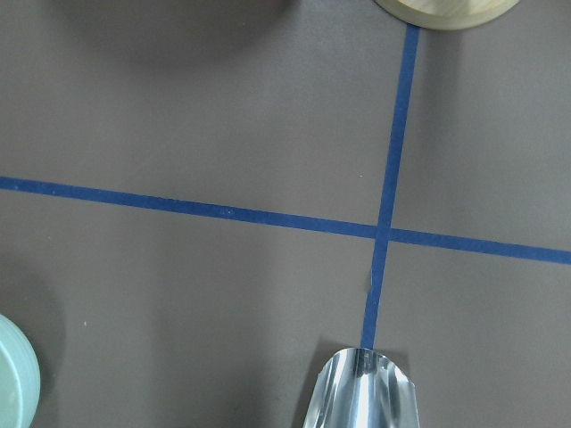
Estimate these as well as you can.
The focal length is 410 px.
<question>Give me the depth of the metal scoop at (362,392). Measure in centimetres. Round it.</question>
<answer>approximately 30 cm</answer>
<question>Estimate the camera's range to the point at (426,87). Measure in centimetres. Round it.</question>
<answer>approximately 31 cm</answer>
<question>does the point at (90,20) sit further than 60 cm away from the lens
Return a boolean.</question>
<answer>false</answer>
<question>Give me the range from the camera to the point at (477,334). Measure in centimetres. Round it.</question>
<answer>approximately 31 cm</answer>
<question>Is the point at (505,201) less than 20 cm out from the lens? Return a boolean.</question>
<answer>false</answer>
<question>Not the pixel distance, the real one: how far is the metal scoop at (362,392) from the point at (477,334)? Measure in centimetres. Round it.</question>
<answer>approximately 10 cm</answer>
